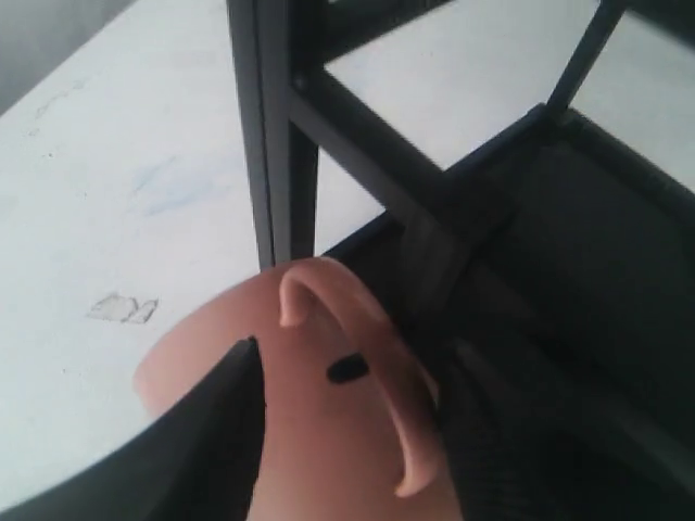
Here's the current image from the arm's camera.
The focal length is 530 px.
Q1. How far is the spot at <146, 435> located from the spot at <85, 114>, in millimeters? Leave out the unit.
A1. 522

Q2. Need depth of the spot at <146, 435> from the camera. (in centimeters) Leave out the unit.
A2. 8.0

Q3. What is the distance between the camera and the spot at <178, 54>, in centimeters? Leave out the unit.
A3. 57.6

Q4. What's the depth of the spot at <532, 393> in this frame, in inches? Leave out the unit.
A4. 3.6

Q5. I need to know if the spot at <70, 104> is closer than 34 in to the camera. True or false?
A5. True

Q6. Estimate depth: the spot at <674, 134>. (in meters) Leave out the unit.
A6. 0.541

